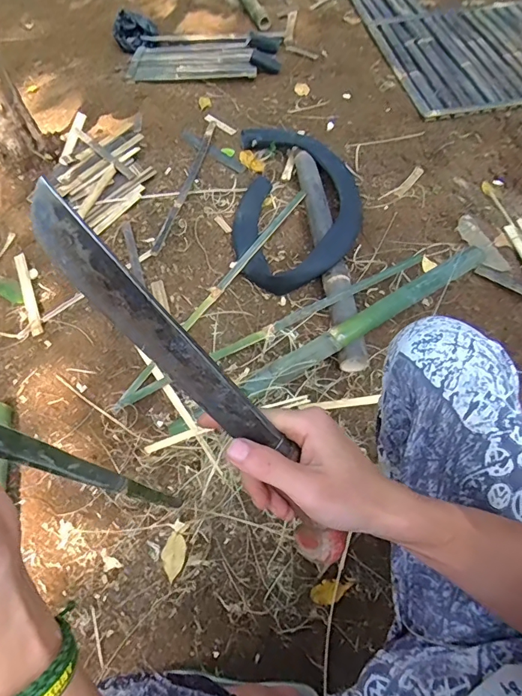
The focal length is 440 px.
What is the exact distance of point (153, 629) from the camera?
0.726 m

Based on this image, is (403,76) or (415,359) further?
(403,76)

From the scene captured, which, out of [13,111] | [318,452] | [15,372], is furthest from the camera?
[13,111]

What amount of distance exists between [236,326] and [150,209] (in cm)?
41.1

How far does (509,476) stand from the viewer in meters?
0.414

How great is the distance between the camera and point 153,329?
0.910ft

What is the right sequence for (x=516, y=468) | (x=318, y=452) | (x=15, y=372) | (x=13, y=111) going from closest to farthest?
(x=318, y=452) → (x=516, y=468) → (x=15, y=372) → (x=13, y=111)

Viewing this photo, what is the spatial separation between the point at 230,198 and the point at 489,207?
0.706m

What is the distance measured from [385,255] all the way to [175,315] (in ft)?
1.803

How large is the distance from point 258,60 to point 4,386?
1.449 metres

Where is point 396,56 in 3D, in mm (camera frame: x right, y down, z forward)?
(528, -1140, 1721)

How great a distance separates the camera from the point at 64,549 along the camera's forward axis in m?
0.797

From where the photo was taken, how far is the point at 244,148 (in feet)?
4.602

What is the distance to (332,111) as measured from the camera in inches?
61.13

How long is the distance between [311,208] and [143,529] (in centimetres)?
88.4

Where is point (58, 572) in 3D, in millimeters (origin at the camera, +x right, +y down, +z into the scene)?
(-359, 397, 781)

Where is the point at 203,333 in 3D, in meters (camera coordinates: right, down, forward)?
(-0.133, -0.034, 1.009)

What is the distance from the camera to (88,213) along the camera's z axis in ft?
3.702

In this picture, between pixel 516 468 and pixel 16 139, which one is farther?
pixel 16 139

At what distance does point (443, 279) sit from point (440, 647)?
2.246ft

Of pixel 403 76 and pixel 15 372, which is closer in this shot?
pixel 15 372

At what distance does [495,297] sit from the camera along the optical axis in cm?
102.3

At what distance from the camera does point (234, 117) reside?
1512mm
